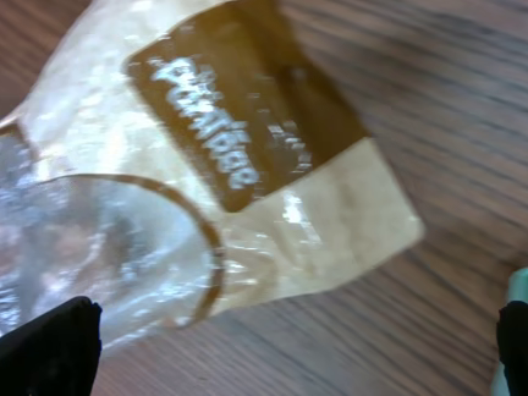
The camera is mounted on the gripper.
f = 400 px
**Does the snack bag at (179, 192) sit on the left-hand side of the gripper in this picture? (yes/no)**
Yes.

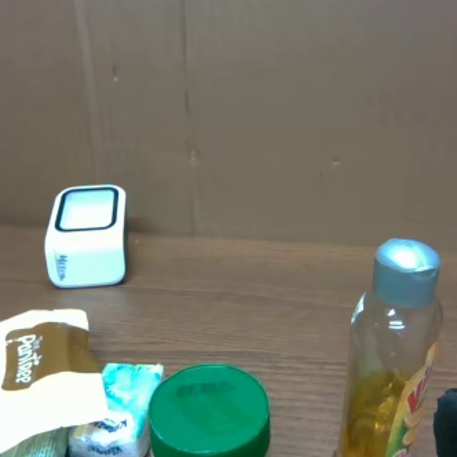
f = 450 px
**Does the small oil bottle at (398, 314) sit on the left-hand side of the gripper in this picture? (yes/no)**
No.

